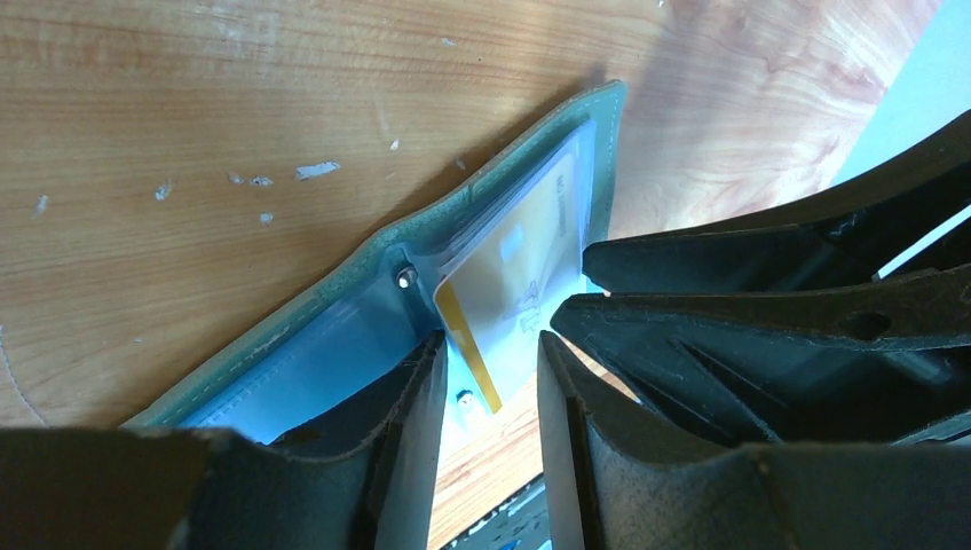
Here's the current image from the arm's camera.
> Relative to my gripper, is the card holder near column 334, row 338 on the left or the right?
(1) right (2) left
(2) left
